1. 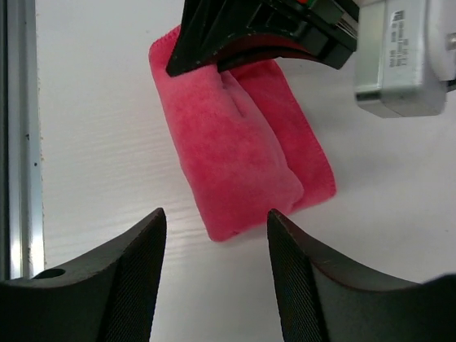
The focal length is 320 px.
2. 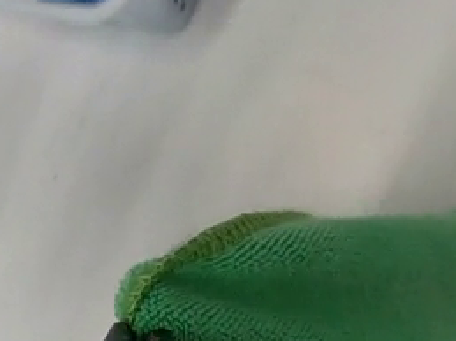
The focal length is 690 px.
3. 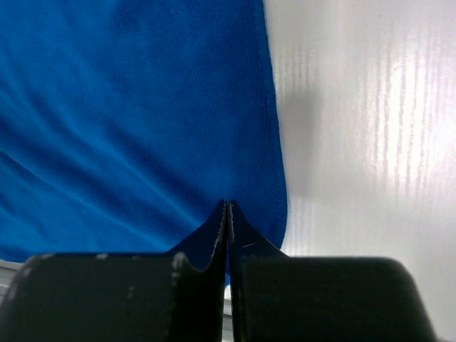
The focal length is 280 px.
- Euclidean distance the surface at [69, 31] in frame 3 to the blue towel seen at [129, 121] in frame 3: 6.7 centimetres
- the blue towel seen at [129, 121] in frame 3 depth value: 18.7 centimetres
